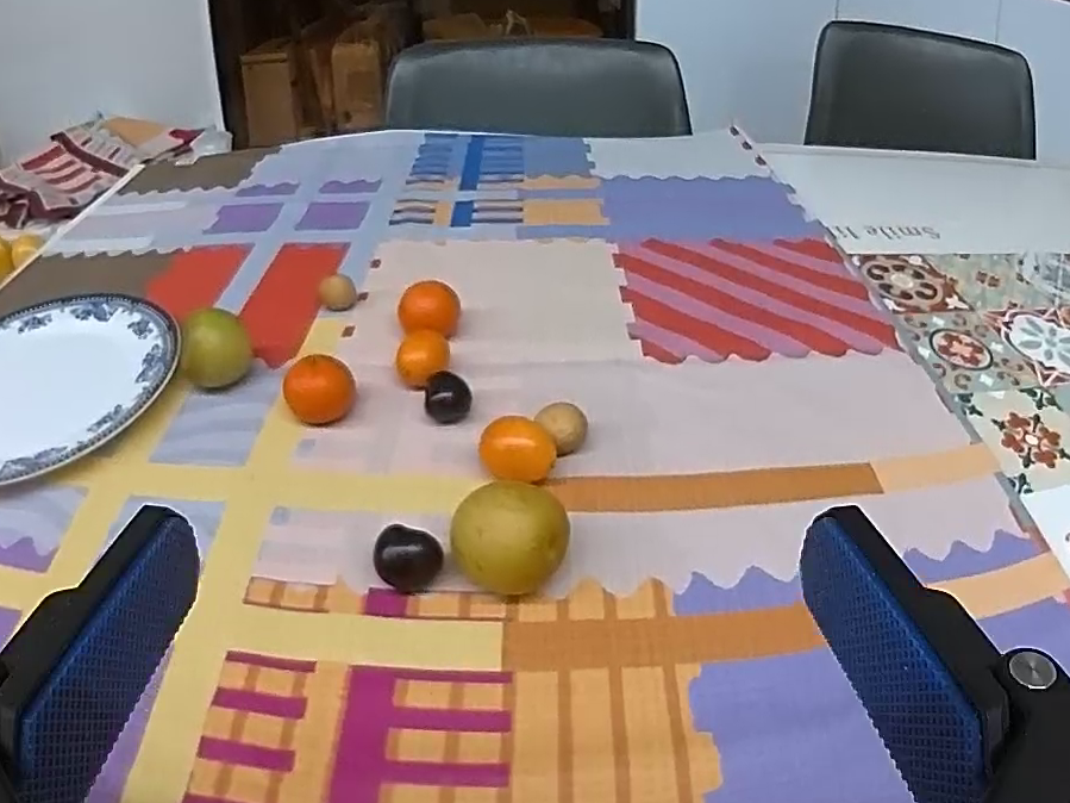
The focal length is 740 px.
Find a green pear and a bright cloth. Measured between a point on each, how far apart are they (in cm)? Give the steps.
Green pear: pixel (217, 349), depth: about 40.5 cm
Bright cloth: pixel (443, 760), depth: about 22.5 cm
Gap across the image: about 19.7 cm
Depth gap = 40.5 - 22.5 = 18.0 cm
Straight-line distance = sqrt(gap across the image^2 + depth gap^2) = sqrt(19.7^2 + 18.0^2) = 26.7 cm
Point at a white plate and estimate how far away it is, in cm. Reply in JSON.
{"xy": [38, 391], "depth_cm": 41.2}
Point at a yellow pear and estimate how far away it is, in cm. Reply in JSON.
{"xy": [511, 536], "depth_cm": 27.4}
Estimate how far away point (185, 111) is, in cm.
172.6
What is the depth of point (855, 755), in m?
0.210
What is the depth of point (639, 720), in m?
0.237
